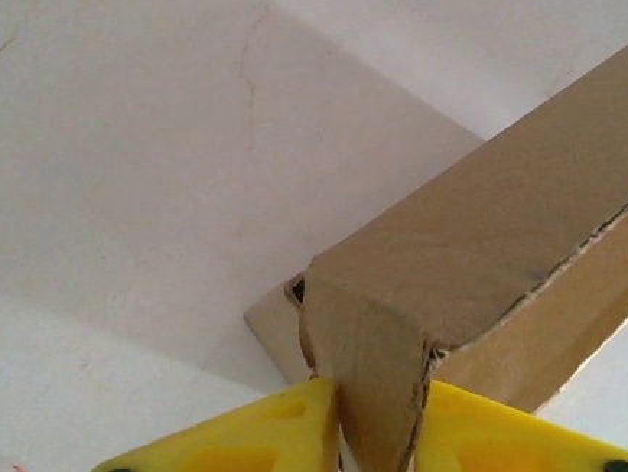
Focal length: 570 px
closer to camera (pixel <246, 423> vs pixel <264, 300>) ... Pixel <246, 423>
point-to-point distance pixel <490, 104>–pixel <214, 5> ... 15.2 centimetres
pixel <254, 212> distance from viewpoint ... 26.5 centimetres
